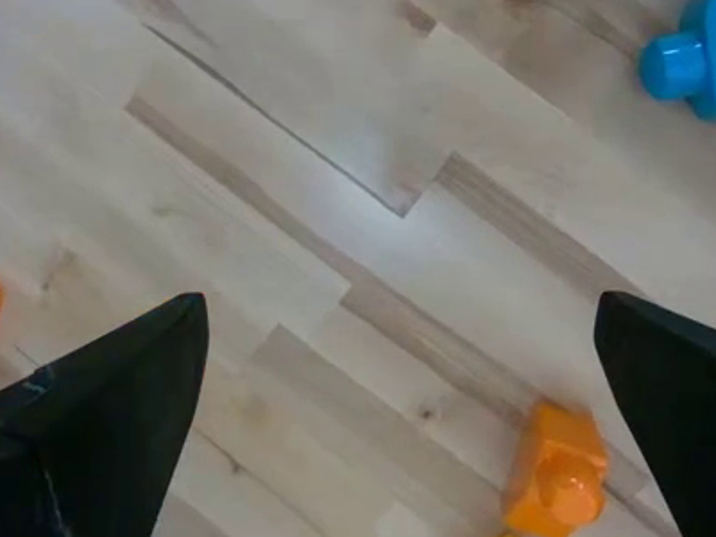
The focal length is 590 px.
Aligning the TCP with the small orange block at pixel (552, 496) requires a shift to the right.
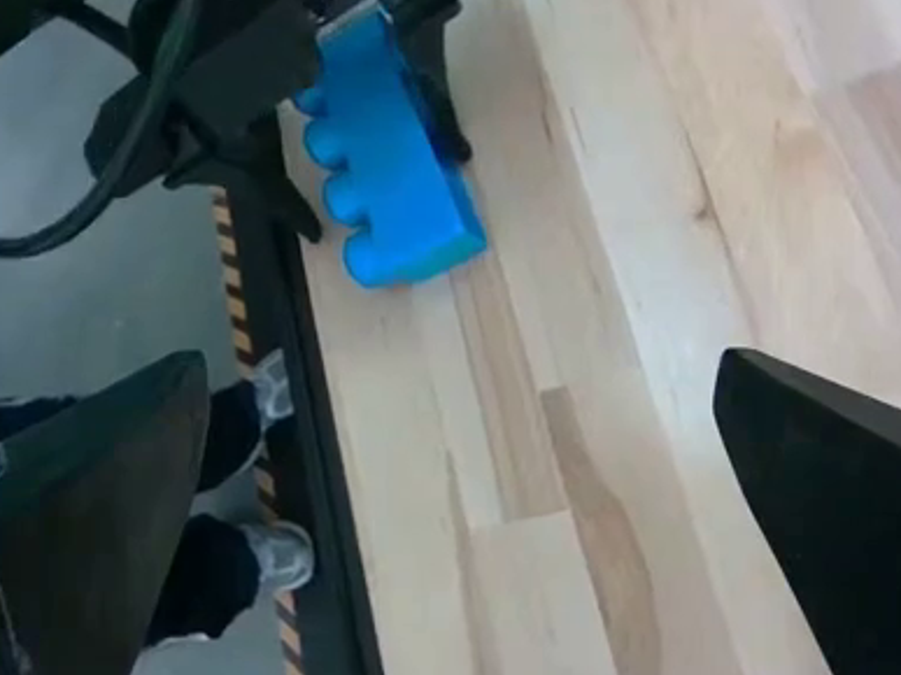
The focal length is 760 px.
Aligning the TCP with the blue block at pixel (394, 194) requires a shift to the left.
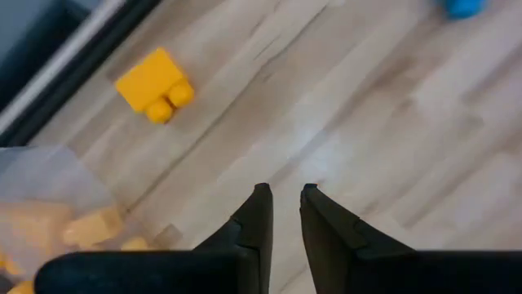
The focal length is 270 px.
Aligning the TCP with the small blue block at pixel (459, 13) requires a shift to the right.
